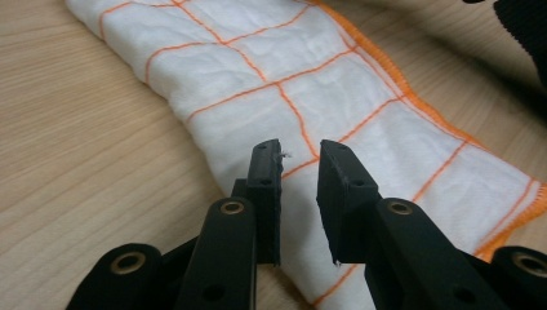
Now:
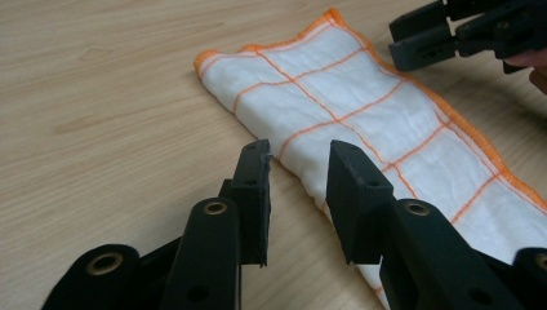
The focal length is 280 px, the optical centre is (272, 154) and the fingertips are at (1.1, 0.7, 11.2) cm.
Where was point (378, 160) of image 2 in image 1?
[261, 80]
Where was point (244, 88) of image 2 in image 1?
[108, 8]
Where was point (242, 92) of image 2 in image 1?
[105, 12]
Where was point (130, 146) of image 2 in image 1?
out of view
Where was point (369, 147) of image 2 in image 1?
[253, 67]
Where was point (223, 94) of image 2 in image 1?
[88, 18]
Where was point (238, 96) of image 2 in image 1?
[100, 16]
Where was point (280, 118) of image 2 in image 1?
[143, 35]
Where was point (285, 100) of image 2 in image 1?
[157, 19]
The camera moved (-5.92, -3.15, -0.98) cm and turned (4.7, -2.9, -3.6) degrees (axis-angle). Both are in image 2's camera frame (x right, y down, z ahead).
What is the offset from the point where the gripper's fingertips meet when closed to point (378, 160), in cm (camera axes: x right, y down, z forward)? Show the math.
Same point in image 1: (261, 80)
Lens distortion: small
Corrected for the turn = (261, 80) rotated by (-4.7, 2.9, 3.6) degrees = (279, 104)
Parallax in x = 279 - 378 = -99 px
Pixels from centre = 279 - 272 = 7 px
Depth = (focal length * move right - pixels from centre * move ahead) / parallax = (280 * (-5.92) - 7 * (-0.98)) / (-99) = (-1657.6 - (-6.86)) / (-99) = -1650.74 / (-99) = 16.7 cm
Right of the camera = (x - centre x) * depth / focal length = (378 - 272) * 16.7 / 280 = 6.3 cm
Down from the camera = (y - centre y) * depth / focal length = (160 - 154) * 16.7 / 280 = 0.4 cm
Offset = (right, down, depth) - fingertips = (6.3, 0.4, 16.7) - (1.1, 0.7, 11.2) = (5.2, -0.3, 5.5) cm
Between the fingers? no
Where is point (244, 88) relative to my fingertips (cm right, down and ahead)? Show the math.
Same point in image 1: (108, 8)
Lens distortion: small
Corrected for the turn = (108, 8) rotated by (-4.7, 2.9, 3.6) degrees = (140, 31)
Parallax in x = 140 - 244 = -104 px
Pixels from centre = 140 - 272 = -132 px
Depth = (focal length * move right - pixels from centre * move ahead) / parallax = (280 * (-5.92) - (-132) * (-0.98)) / (-104) = (-1657.6 - 129.36) / (-104) = -1786.96 / (-104) = 17.2 cm
Right of the camera = (x - centre x) * depth / focal length = (244 - 272) * 17.2 / 280 = -1.7 cm
Down from the camera = (y - centre y) * depth / focal length = (88 - 154) * 17.2 / 280 = -4.1 cm
Offset = (right, down, depth) - fingertips = (-1.7, -4.1, 17.2) - (1.1, 0.7, 11.2) = (-2.8, -4.8, 6.0) cm
Between the fingers? no
